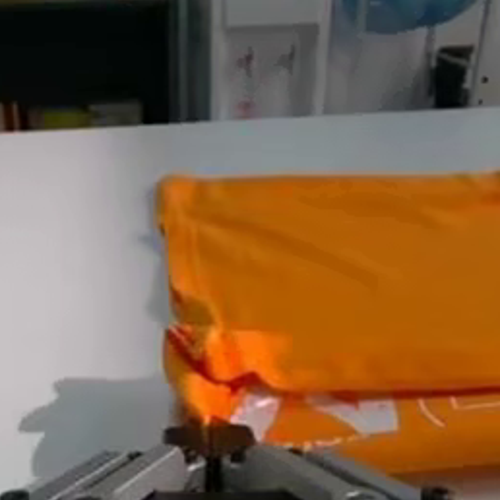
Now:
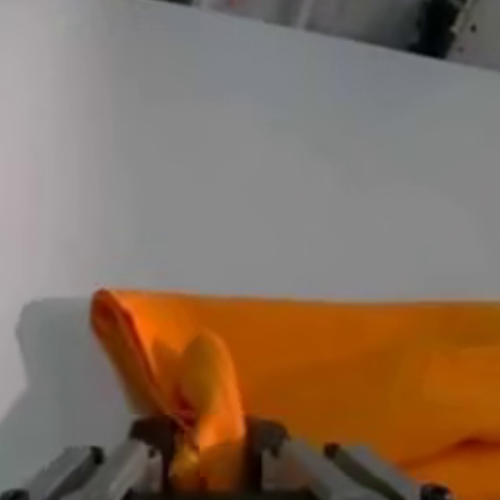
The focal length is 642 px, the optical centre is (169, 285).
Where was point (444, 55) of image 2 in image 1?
[460, 107]
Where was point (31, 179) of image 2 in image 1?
[92, 295]
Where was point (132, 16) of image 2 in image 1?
[155, 141]
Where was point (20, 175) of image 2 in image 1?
[81, 294]
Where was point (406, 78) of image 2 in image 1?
[424, 132]
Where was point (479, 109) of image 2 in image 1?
out of view
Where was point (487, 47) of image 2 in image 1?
out of view
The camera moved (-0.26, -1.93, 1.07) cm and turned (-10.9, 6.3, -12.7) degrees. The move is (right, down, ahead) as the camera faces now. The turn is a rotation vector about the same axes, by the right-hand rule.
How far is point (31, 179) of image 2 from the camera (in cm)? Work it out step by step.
Same point in image 1: (92, 295)
Lens distortion: small
Corrected for the turn = (92, 295) rotated by (10.9, -6.3, 12.7) degrees = (31, 146)
Parallax in y = 146 - 179 = -33 px
Pixels from centre = 146 - 285 = -139 px
Depth = (focal length * move down - pixels from centre * move ahead) / parallax = (642 * (-1.93) - (-139) * 1.07) / (-33) = (-1239.06 - (-148.73)) / (-33) = -1090.33 / (-33) = 33.0 cm
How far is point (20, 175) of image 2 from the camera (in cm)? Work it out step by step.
Same point in image 1: (81, 294)
Lens distortion: small
Corrected for the turn = (81, 294) rotated by (10.9, -6.3, 12.7) degrees = (20, 142)
Parallax in y = 142 - 175 = -33 px
Pixels from centre = 142 - 285 = -143 px
Depth = (focal length * move down - pixels from centre * move ahead) / parallax = (642 * (-1.93) - (-143) * 1.07) / (-33) = (-1239.06 - (-153.01)) / (-33) = -1086.05 / (-33) = 32.9 cm
